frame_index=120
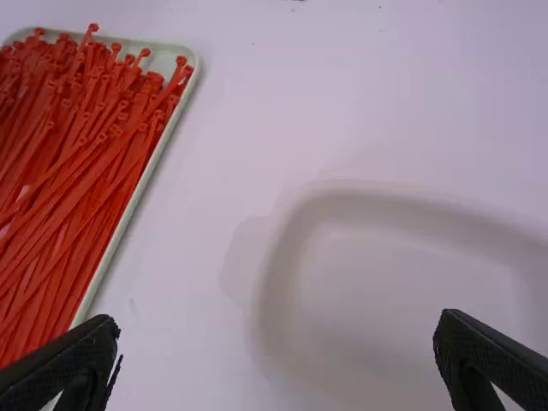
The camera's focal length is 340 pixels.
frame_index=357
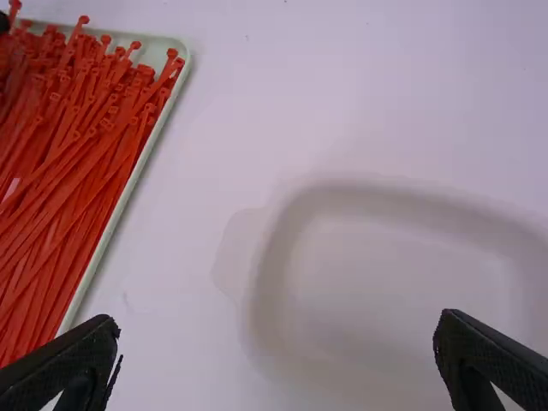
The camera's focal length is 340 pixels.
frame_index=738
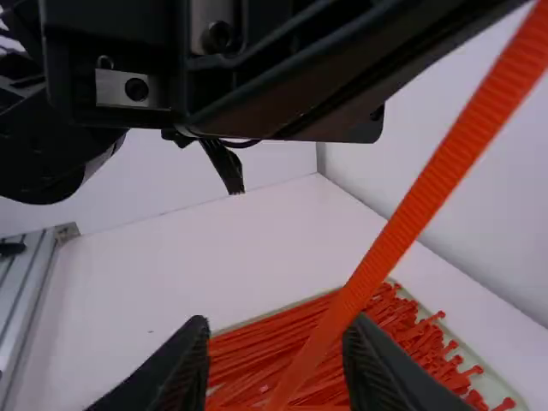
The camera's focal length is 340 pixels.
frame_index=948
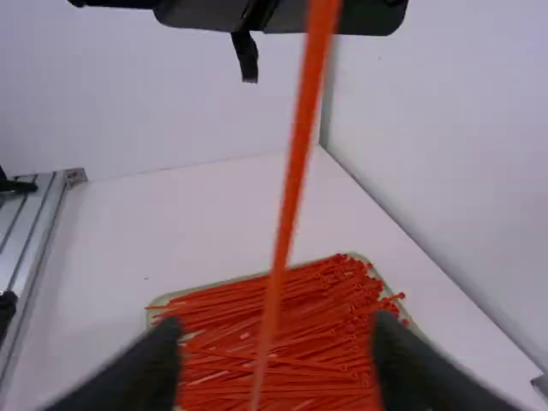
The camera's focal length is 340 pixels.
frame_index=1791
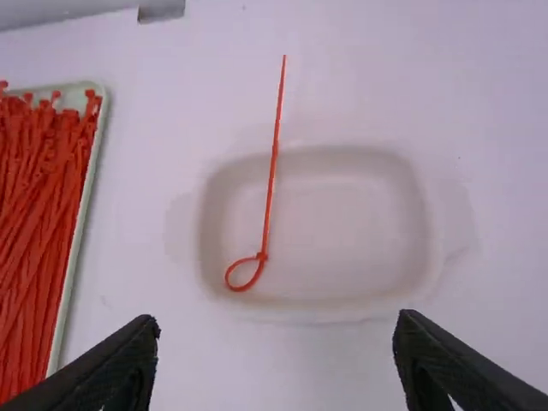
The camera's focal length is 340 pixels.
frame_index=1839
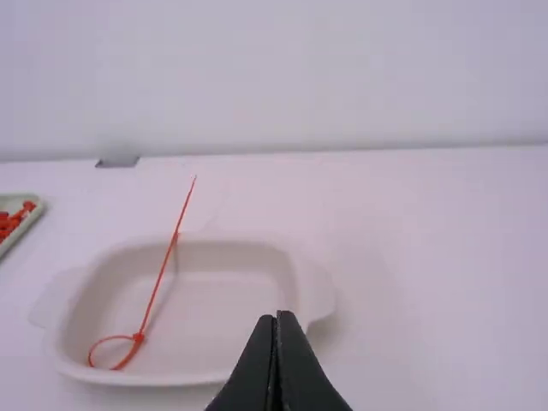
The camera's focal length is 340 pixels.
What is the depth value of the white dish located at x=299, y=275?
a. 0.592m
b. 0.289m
b. 0.289m

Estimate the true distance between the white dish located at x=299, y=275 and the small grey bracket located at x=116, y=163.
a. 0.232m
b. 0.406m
b. 0.406m

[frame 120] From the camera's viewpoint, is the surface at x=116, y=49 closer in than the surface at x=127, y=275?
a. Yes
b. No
b. No

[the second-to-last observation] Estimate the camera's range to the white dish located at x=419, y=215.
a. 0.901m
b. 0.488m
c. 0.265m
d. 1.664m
c. 0.265m

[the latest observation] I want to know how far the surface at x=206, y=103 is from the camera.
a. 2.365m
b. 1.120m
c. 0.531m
c. 0.531m

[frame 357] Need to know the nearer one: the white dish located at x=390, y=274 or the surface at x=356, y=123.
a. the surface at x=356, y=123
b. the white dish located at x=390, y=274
b. the white dish located at x=390, y=274

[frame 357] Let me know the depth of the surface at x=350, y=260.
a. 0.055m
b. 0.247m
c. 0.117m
b. 0.247m

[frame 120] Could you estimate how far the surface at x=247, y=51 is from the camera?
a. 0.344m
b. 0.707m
a. 0.344m

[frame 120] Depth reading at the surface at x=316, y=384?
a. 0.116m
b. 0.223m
b. 0.223m

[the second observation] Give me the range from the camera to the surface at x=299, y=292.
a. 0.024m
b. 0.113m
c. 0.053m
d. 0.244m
d. 0.244m

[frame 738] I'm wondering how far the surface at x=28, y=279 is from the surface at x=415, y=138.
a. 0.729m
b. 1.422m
a. 0.729m

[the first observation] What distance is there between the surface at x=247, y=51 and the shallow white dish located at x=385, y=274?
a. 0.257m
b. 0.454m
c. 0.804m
a. 0.257m

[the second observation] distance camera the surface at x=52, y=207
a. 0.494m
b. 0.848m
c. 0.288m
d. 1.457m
c. 0.288m

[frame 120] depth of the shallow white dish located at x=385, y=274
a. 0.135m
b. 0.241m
b. 0.241m

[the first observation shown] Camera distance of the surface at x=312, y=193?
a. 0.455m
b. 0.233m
b. 0.233m

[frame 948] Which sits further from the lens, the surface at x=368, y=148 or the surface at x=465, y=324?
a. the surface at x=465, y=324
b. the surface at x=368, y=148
b. the surface at x=368, y=148

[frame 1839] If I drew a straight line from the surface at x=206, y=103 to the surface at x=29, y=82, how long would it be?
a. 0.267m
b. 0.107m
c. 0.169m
a. 0.267m

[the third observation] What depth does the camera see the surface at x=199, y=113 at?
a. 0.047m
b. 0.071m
b. 0.071m

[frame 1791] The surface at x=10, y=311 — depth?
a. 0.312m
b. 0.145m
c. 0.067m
a. 0.312m

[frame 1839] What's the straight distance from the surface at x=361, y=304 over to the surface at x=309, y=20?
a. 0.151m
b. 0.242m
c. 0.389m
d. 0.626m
c. 0.389m

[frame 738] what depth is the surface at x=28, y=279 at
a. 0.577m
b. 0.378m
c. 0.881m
a. 0.577m

